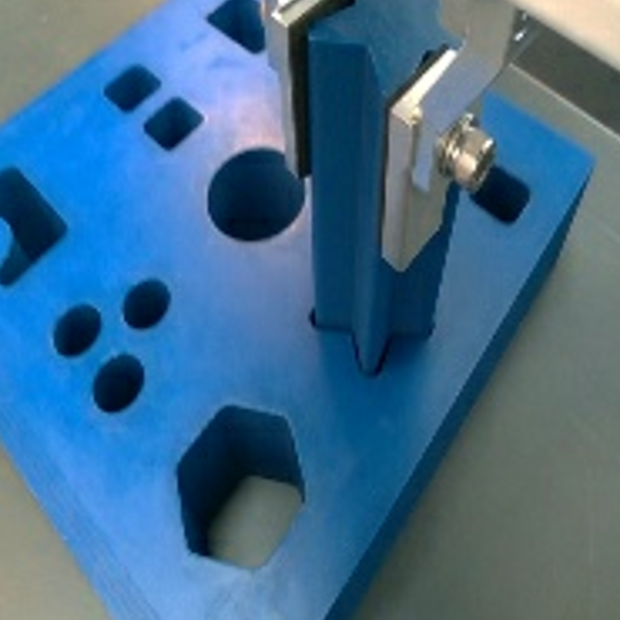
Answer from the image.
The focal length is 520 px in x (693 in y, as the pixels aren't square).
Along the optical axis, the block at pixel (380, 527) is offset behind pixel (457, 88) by 2.4in.
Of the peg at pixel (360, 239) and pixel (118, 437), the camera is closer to the peg at pixel (360, 239).
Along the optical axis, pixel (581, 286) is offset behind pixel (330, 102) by 5.1in.
